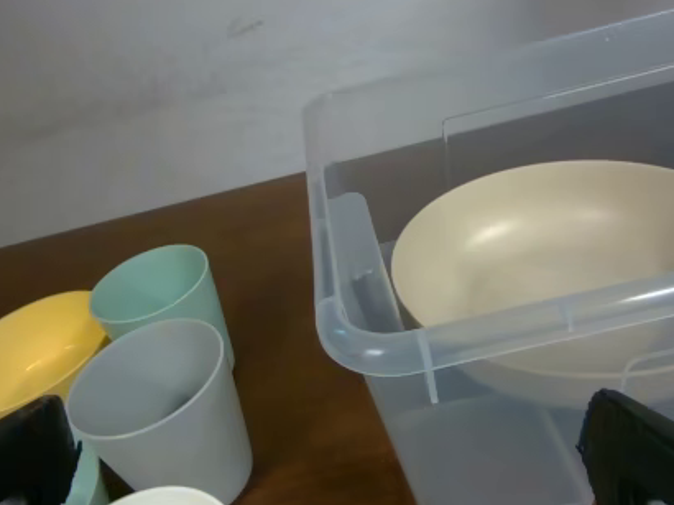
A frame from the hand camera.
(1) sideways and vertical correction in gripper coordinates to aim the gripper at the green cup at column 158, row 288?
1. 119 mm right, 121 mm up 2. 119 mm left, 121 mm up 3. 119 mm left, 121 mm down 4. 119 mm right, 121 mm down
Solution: 3.
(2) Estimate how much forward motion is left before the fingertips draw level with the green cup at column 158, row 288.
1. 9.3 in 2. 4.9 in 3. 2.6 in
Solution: 1.
